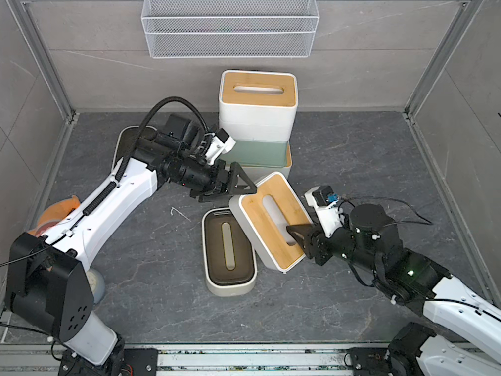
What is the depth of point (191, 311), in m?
0.825
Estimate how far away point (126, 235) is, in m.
0.949
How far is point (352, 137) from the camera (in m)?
1.162
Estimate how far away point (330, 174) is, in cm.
107.2
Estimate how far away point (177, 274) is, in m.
0.881
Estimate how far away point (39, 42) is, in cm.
103.6
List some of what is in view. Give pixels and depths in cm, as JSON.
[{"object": "white wire mesh basket", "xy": [192, 33], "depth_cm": 100.8}]
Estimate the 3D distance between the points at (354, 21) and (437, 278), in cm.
72.2
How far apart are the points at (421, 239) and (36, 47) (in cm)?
118.3
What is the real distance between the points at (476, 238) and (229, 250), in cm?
68.9
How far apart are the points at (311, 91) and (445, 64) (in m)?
0.403
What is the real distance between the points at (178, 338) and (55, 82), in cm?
83.4
